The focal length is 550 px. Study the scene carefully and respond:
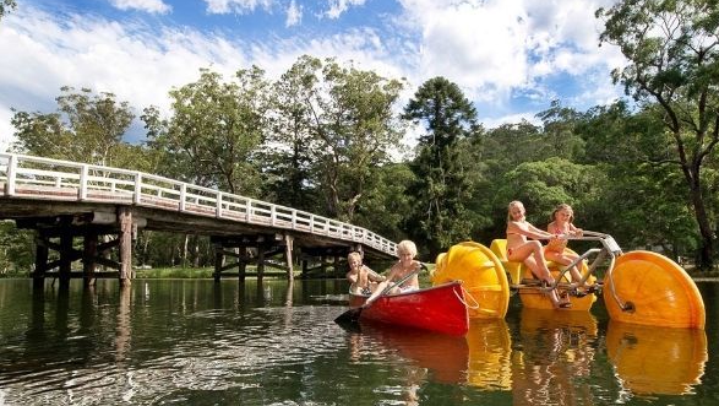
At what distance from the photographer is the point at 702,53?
27.1 m

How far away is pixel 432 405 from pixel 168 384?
2.61m

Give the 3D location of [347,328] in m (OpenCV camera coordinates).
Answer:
(-0.21, 2.17, 9.55)

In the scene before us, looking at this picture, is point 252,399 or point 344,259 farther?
point 344,259

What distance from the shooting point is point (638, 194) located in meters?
36.9

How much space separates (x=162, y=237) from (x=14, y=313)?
48897mm

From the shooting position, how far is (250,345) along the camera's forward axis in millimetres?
7713

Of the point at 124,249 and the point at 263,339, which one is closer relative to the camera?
the point at 263,339

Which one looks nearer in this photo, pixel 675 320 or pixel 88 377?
pixel 88 377

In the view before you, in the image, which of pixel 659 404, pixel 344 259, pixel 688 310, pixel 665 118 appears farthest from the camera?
pixel 344 259

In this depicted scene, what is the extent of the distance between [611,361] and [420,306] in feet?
10.0

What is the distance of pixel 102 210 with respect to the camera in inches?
722

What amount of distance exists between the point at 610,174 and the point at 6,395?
32.0 m

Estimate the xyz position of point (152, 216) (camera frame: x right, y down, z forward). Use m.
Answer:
(-7.66, 0.50, 20.47)

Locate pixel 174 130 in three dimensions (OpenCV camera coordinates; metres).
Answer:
(-15.28, -5.97, 45.75)

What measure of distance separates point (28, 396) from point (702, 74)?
28.3 metres

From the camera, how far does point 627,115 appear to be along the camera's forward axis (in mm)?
29415

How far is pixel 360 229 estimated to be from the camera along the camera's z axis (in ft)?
113

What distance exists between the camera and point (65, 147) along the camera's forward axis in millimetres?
43882

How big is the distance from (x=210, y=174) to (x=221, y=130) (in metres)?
8.32

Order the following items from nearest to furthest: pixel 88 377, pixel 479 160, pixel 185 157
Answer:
1. pixel 88 377
2. pixel 185 157
3. pixel 479 160

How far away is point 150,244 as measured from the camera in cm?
6058

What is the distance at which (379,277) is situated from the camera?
438 inches
